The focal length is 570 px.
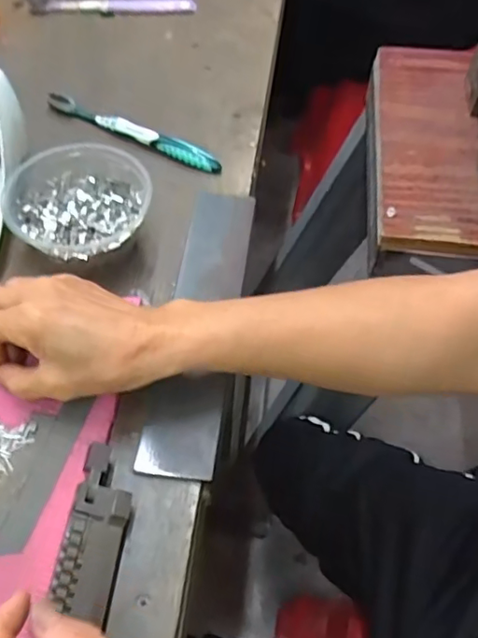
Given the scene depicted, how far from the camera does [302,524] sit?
66.6cm

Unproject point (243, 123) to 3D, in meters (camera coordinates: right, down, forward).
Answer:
(0.003, -0.181, 0.553)

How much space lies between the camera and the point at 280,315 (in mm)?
346

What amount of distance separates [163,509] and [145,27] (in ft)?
1.748

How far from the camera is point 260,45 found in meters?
0.634

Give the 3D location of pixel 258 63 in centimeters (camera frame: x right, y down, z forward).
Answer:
(1.9, -26.1, 61.3)

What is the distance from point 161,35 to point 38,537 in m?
0.529

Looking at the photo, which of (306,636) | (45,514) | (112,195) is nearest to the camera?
(45,514)

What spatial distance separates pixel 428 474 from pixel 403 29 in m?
0.835

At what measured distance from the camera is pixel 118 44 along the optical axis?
2.072 ft

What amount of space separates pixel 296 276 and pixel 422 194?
40.9 cm

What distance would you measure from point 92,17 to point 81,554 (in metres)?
0.585

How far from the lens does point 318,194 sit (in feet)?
2.825

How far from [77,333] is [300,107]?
113.4 centimetres

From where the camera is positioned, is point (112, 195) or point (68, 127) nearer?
point (112, 195)

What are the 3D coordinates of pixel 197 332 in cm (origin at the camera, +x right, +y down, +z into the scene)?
(-2.5, 0.8, 33.4)

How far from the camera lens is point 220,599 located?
0.940m

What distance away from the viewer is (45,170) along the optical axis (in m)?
0.449

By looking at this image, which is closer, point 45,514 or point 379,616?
point 45,514

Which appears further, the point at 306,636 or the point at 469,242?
the point at 306,636

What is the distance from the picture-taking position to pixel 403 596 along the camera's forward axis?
49.0 cm

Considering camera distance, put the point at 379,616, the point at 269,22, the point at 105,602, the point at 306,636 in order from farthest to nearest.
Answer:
the point at 306,636
the point at 269,22
the point at 379,616
the point at 105,602

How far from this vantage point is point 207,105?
1.824 feet
